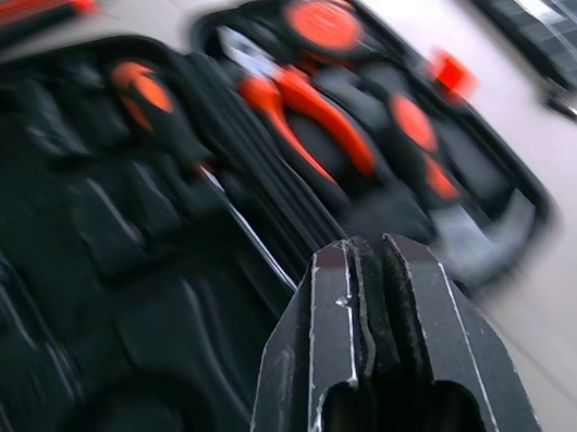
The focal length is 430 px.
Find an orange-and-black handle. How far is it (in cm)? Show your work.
Position in the image: (151, 105)
Edge pixels: (141, 127), (179, 103)
Apparent size = √((179 − 141)² + (127 − 103)²) = 45 px
Real size ≈ 2.5 cm
Depth = focal length × real size ÷ apparent size = 430 × 2.5 ÷ 45 = 23.9 cm
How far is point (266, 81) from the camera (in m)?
0.264
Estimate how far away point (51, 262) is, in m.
0.203
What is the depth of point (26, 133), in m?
0.227
